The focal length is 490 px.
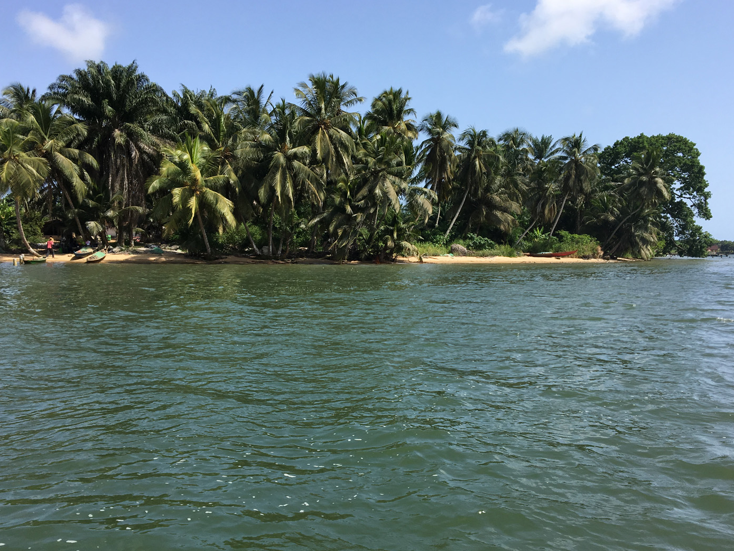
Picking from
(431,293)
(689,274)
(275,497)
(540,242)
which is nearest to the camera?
(275,497)

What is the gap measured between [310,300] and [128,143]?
2793 cm

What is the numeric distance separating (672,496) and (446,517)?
1.88 metres

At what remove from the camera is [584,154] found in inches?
1911

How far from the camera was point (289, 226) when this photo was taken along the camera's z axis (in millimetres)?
37629

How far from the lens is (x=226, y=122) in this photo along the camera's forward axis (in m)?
34.9

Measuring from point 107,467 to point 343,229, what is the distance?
102 feet

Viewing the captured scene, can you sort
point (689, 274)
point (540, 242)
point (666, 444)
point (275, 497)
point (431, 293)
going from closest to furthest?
point (275, 497), point (666, 444), point (431, 293), point (689, 274), point (540, 242)

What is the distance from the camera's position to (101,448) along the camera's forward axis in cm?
477

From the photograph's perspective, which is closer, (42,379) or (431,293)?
(42,379)

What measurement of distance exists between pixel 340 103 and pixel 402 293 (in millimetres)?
22676

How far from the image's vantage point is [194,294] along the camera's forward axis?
16.9 m

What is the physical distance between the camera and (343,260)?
119ft

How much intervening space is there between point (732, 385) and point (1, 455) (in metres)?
8.71

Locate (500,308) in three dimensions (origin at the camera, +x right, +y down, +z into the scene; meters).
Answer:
(3.88, 0.95, 14.30)

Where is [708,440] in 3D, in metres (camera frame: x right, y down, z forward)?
(3.45, 1.66, 4.90)

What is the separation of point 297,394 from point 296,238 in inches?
1335

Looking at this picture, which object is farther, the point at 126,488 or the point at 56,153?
the point at 56,153

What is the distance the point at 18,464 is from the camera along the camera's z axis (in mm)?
4450

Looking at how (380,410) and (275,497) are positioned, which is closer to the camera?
(275,497)

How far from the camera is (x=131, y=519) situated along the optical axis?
3.58 meters

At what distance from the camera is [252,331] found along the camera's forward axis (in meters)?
10.5

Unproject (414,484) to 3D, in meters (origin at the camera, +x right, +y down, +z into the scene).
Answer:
(0.39, 1.73, 4.08)
